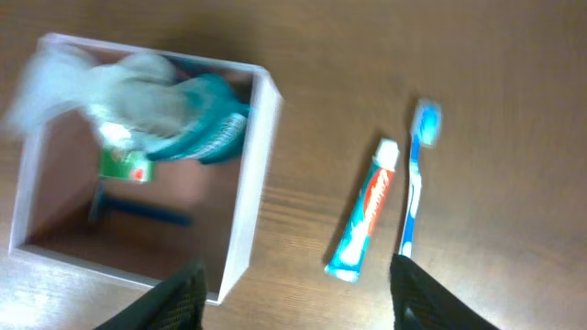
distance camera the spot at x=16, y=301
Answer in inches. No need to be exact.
Close to 14 in.
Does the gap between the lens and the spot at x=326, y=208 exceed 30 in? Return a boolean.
false
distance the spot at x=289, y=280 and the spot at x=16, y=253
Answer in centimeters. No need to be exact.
approx 25 cm
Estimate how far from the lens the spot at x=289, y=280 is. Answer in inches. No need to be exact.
Estimated at 13 in.
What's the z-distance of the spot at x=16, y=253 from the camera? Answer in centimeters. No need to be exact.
Close to 25 cm.
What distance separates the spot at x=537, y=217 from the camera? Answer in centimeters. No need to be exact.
Depth: 29 cm.
